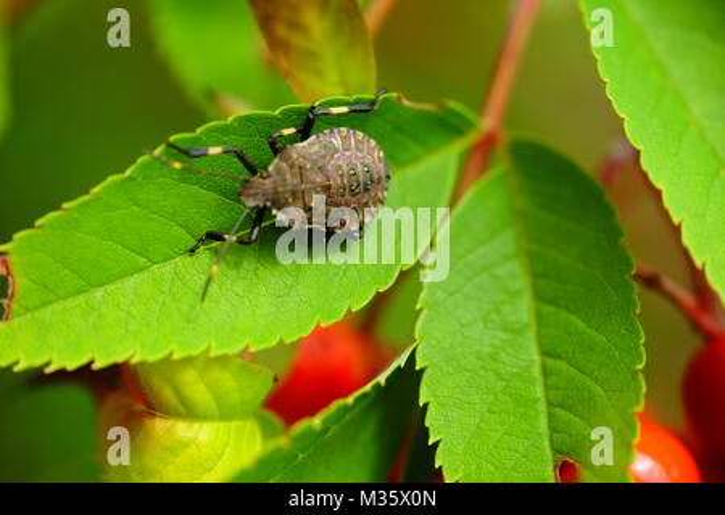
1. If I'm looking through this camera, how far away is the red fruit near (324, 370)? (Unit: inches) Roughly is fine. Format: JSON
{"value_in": 5}
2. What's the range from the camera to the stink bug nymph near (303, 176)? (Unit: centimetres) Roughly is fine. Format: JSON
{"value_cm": 11}
